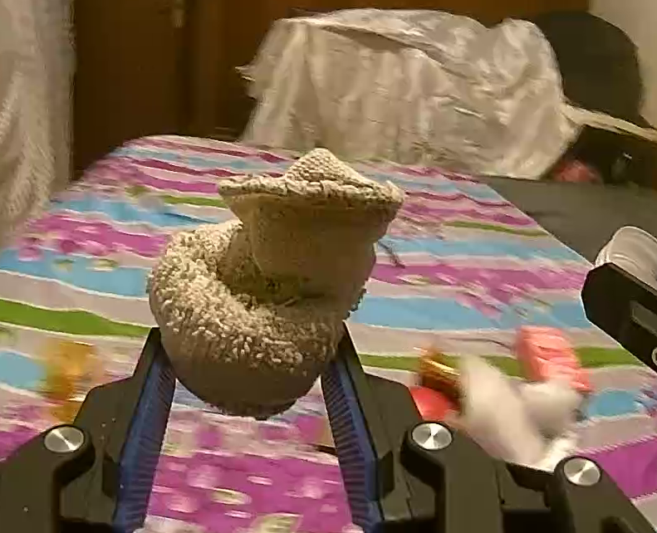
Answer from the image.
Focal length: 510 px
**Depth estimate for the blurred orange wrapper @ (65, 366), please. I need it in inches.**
14.2 in

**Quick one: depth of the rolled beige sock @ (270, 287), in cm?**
10.5 cm

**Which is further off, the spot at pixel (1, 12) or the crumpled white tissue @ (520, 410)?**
The spot at pixel (1, 12)

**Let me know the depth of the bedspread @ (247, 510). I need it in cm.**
30.8 cm

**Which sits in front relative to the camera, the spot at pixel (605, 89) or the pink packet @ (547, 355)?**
The pink packet @ (547, 355)

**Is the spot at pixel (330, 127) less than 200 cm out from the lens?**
Yes

